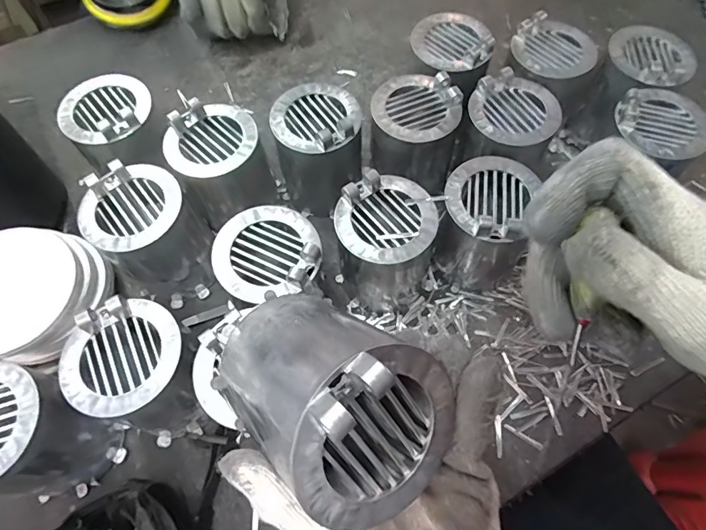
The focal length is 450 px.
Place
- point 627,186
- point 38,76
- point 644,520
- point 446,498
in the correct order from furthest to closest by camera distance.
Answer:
point 38,76 > point 644,520 > point 446,498 > point 627,186

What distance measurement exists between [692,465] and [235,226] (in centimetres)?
105.7

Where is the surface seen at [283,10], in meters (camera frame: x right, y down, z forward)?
(-0.098, -0.359, 0.641)

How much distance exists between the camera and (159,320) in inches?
13.68

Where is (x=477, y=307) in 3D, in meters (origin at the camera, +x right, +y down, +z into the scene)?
(0.129, 0.044, 0.461)

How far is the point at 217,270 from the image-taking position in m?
0.36

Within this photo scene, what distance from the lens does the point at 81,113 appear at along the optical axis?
1.468 ft

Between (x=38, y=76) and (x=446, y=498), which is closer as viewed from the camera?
(x=446, y=498)

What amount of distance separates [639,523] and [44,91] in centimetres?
88.6

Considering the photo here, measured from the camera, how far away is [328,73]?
62.0cm

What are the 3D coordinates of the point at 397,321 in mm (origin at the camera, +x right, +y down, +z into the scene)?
(46, 57, 458)

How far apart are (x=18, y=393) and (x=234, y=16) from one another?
0.47m

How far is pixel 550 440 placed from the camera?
1.330ft

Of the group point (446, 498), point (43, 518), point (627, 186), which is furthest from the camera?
point (43, 518)

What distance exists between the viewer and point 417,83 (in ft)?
1.50

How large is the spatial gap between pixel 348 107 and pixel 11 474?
1.296 feet

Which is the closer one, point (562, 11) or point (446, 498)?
point (446, 498)

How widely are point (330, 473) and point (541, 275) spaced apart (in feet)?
0.46

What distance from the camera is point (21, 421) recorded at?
31.9cm

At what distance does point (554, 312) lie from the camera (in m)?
0.23

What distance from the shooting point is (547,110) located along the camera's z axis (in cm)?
43.3

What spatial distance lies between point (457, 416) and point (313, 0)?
0.67 m

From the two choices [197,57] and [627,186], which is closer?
[627,186]
